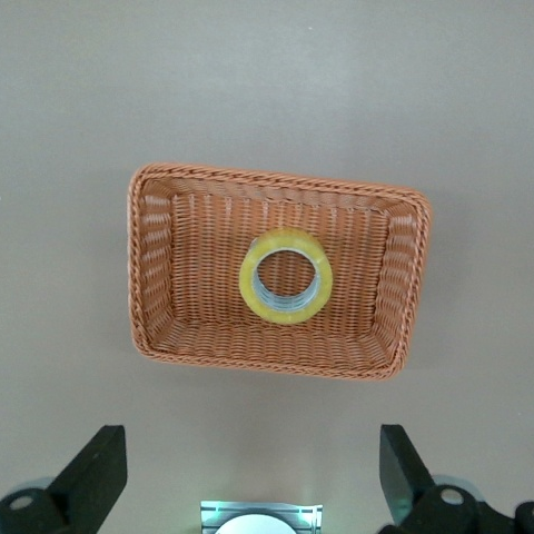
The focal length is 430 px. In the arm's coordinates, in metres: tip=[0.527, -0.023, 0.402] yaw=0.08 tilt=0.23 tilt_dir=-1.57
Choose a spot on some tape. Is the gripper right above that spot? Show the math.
Tape: pixel (286, 277)
Where the gripper would land: (277, 221)
Error right in the picture: about 0.009 m
Error up in the picture: about -0.076 m
Picture right, in the arm's axes = (cos(yaw), sin(yaw)) = (cos(0.08), sin(0.08)) = (0.997, 0.080)
Picture up, in the arm's axes = (-sin(yaw), cos(yaw)) = (-0.080, 0.997)
Move = error right * picture right + error up * picture up = 0.009 * (0.997, 0.080) + (-0.076) * (-0.080, 0.997) = (0.015, -0.075) m
Target = tip + move = (0.527, -0.023) + (0.015, -0.075) = (0.542, -0.098) m
Length of the move = sqrt(0.015^2 + (-0.075)^2) = 0.076 m
Lined up (within 0.02 m)? 0.076 >= 0.02, so no
